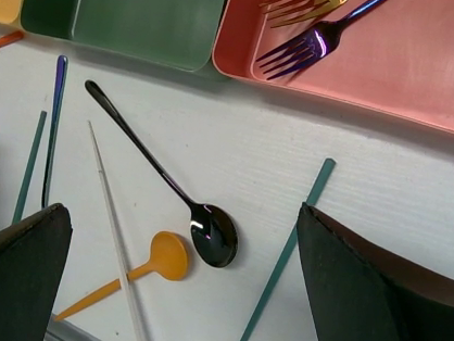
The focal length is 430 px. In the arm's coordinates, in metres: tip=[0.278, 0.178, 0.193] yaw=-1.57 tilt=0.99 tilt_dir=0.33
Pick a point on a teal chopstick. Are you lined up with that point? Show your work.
Teal chopstick: at (329, 164)
Going straight down, the gripper lands at: (301, 195)
Gap right in the picture ≈ 0.020 m
Gap up in the picture ≈ 0.022 m
Picture right, in the arm's axes = (cos(yaw), sin(yaw)) = (cos(-1.57), sin(-1.57)) = (0.001, -1.000)
Picture up, in the arm's axes = (-sin(yaw), cos(yaw)) = (1.000, 0.001)
Move = gap right · picture right + gap up · picture up = 0.020 · (0.001, -1.000) + 0.022 · (1.000, 0.001) = (0.022, -0.020) m
Target = tip + move = (0.278, 0.178) + (0.022, -0.020) = (0.300, 0.158) m
Length of the move = √(0.022² + (-0.020)²) = 0.030 m
Lined up (within 0.02 m)? 0.030 ≥ 0.02, so no
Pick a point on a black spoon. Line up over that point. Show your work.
Black spoon: at (214, 232)
Going straight down, the gripper lands at: (301, 195)
Gap right in the picture ≈ -0.062 m
Gap up in the picture ≈ -0.030 m
Picture right, in the arm's axes = (cos(yaw), sin(yaw)) = (cos(-1.57), sin(-1.57)) = (0.001, -1.000)
Picture up, in the arm's axes = (-sin(yaw), cos(yaw)) = (1.000, 0.001)
Move = gap right · picture right + gap up · picture up = -0.062 · (0.001, -1.000) + (-0.030) · (1.000, 0.001) = (-0.030, 0.062) m
Target = tip + move = (0.278, 0.178) + (-0.030, 0.062) = (0.248, 0.240) m
Length of the move = √((-0.030)² + 0.062²) = 0.069 m
Lined up already (within 0.02 m)? 0.069 ≥ 0.02, so no
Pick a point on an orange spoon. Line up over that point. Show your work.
Orange spoon: at (168, 260)
Going straight down, the gripper lands at: (301, 195)
Gap right in the picture ≈ -0.107 m
Gap up in the picture ≈ -0.056 m
Picture right, in the arm's axes = (cos(yaw), sin(yaw)) = (cos(-1.57), sin(-1.57)) = (0.001, -1.000)
Picture up, in the arm's axes = (-sin(yaw), cos(yaw)) = (1.000, 0.001)
Move = gap right · picture right + gap up · picture up = -0.107 · (0.001, -1.000) + (-0.056) · (1.000, 0.001) = (-0.056, 0.107) m
Target = tip + move = (0.278, 0.178) + (-0.056, 0.107) = (0.222, 0.285) m
Length of the move = √((-0.056)² + 0.107²) = 0.121 m
Lined up already (within 0.02 m)? 0.121 ≥ 0.02, so no
